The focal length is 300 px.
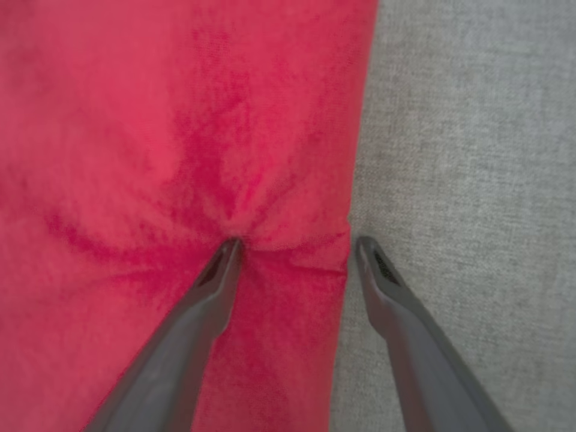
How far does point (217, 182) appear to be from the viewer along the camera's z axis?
100 mm

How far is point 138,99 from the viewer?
0.350 ft

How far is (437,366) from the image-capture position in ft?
0.192

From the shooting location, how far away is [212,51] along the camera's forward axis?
0.101 metres

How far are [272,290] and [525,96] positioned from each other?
0.312ft

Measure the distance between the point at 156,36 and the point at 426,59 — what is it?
88 mm

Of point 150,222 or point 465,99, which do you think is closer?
point 465,99

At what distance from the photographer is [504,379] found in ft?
0.261

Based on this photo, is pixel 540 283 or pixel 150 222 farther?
pixel 150 222

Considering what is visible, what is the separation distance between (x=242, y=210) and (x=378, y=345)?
0.204 feet

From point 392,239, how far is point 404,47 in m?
0.058

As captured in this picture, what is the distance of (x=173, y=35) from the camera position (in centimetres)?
10.3

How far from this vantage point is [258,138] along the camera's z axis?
3.84 inches

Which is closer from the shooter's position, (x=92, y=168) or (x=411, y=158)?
(x=411, y=158)

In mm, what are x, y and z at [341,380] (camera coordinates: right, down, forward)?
(18, 55, 93)

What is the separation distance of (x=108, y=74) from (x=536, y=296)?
157mm

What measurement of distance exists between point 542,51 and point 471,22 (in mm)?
22

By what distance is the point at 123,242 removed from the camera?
107 millimetres

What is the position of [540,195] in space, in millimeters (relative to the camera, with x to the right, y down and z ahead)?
(72, -6, 78)

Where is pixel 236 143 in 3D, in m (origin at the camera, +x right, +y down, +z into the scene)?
(-0.017, -0.024, 0.099)

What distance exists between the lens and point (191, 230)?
0.102 meters
